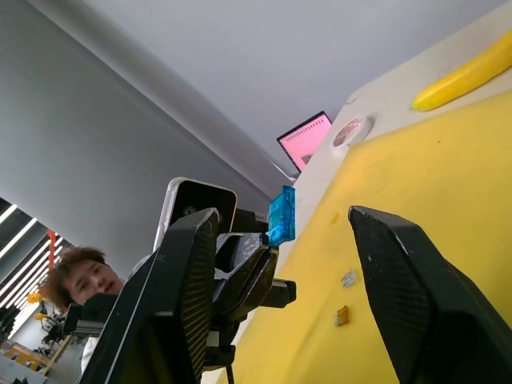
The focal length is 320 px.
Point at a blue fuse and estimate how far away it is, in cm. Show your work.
Pixel: (283, 204)
Edge pixels: (281, 193), (281, 243)
Span in the image = 243 - 193 = 50 px
Actual span: about 1.7 cm
Depth = focal length * actual span / span in the image = 320 * 1.7 / 50 = 10.9 cm
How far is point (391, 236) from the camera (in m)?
0.073
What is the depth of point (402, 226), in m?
0.076
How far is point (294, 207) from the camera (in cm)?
10.4
